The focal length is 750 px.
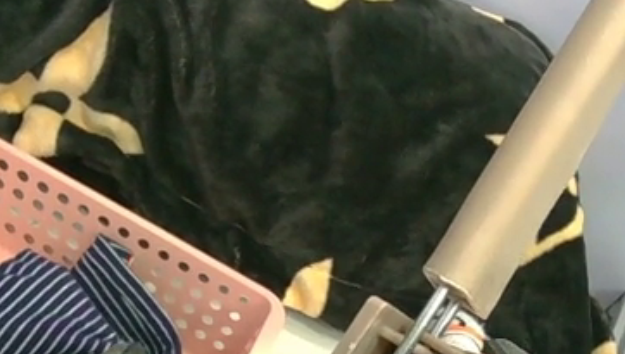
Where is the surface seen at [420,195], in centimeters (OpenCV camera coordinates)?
(7.8, 1.5, 54.1)

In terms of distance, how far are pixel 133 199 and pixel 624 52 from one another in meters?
0.429

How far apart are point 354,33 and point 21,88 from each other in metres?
0.233

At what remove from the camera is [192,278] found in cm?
48.7

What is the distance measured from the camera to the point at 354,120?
53.5 cm

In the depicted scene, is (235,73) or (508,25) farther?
(508,25)

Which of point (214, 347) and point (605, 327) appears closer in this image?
point (214, 347)

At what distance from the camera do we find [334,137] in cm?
53.3

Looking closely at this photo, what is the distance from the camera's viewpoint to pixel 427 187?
54.1 cm

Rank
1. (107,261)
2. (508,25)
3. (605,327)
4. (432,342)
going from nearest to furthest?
(432,342) < (107,261) < (605,327) < (508,25)

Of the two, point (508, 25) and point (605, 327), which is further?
point (508, 25)

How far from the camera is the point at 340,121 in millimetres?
533

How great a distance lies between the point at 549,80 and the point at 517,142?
14 millimetres

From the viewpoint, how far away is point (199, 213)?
1.779ft

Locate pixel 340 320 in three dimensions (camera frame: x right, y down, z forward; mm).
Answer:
(22, 109, 560)

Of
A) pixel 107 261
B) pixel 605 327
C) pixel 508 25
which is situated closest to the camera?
pixel 107 261

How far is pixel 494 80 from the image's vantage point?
0.591m

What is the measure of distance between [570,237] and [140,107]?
1.058 feet

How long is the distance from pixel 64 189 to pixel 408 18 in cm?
28.4

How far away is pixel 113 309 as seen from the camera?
1.544ft

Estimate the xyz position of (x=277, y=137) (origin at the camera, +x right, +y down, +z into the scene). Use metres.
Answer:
(-0.025, -0.026, 0.529)

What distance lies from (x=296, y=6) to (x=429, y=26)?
11.1 cm

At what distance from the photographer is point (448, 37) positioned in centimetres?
59.6
